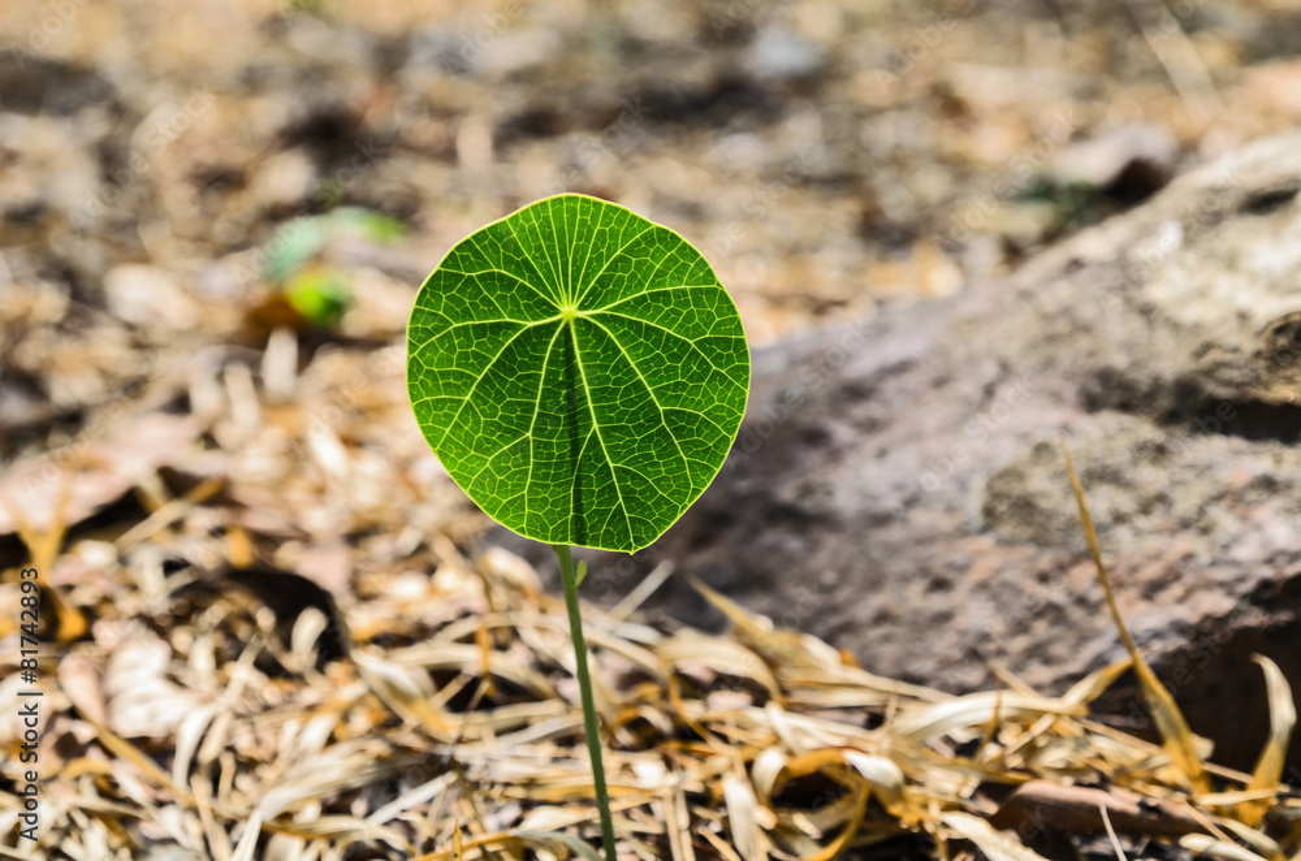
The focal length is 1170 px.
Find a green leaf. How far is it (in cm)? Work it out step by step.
Location: (579, 373)
Opposite edges: (488, 225), (670, 524)
Size in the image = √((670 − 488)² + (524 − 225)²) = 350 px
True size ≈ 4.7 cm
Distance from the camera = focal length × true size / size in the image = 1170 × 4.7 / 350 = 15.7 cm
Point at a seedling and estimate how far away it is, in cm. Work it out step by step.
Location: (315, 264)
Opposite edges: (285, 298), (370, 212)
Size in the image = √((370 − 285)² + (298 − 212)²) = 121 px
True size ≈ 3.6 cm
Distance from the camera = focal length × true size / size in the image = 1170 × 3.6 / 121 = 34.8 cm
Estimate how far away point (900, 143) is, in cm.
40.9
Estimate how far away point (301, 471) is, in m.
0.274
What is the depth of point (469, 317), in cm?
15.4
